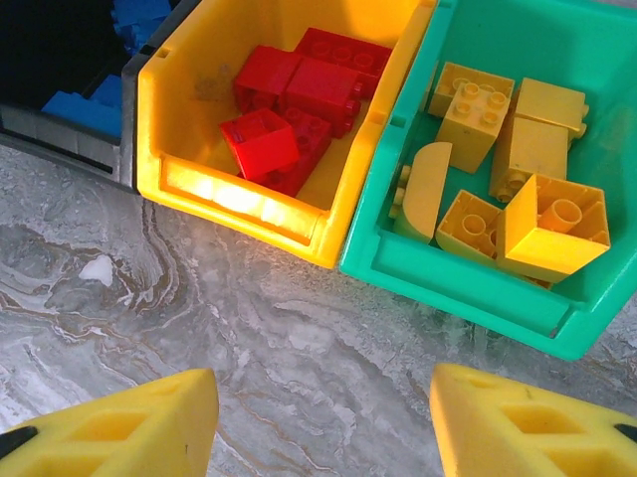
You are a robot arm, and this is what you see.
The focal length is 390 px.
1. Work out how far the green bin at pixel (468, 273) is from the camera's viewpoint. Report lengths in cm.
17.9 cm
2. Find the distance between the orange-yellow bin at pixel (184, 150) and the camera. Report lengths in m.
0.229 m
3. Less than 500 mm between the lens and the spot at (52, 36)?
yes
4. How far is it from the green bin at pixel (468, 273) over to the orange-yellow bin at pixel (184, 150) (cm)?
17.1 cm
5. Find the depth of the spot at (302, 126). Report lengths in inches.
9.7 in
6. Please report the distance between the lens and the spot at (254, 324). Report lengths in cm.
21.7 cm
